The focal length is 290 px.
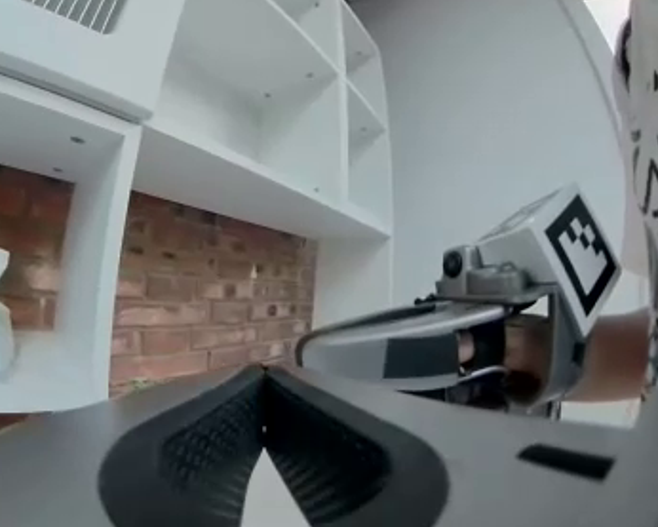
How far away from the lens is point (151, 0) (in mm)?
180

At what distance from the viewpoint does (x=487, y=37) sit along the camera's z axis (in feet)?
3.130

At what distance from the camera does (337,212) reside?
553 mm

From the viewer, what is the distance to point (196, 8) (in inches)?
13.73

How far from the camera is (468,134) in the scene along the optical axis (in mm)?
1005

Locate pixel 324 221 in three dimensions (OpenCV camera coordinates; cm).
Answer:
(-0.9, -9.3, 64.2)

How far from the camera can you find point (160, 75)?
0.202 meters

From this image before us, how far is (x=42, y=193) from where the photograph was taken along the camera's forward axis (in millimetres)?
318

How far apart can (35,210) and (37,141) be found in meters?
0.227

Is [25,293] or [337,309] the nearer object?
[25,293]

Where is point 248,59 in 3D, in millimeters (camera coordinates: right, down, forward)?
(-157, -437, 505)

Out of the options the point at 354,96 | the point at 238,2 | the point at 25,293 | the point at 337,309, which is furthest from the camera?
the point at 337,309

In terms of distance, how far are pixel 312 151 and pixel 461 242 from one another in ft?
2.207

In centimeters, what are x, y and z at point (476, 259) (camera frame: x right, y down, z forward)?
(10.3, -0.1, 19.9)

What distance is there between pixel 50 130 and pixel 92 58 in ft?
0.272

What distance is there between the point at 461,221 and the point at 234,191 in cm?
85.4

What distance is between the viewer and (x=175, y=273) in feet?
1.844

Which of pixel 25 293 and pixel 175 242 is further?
pixel 175 242

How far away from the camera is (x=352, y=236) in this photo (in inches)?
32.92

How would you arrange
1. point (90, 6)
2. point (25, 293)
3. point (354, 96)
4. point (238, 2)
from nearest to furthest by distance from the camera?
point (90, 6) < point (25, 293) < point (238, 2) < point (354, 96)

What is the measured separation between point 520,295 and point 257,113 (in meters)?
0.722

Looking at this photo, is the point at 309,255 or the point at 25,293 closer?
the point at 25,293

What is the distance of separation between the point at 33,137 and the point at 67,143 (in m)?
0.038
